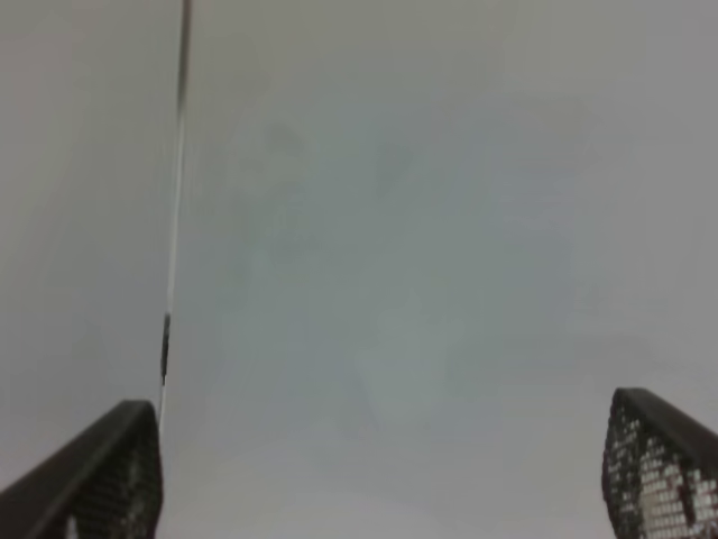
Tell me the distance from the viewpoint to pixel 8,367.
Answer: 423 millimetres
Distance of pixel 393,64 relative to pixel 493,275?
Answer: 129 millimetres
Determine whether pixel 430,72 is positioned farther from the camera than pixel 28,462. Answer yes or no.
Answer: no
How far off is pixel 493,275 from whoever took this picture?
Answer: 386 millimetres
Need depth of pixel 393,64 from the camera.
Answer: 372 millimetres
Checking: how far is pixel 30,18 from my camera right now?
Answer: 384 millimetres
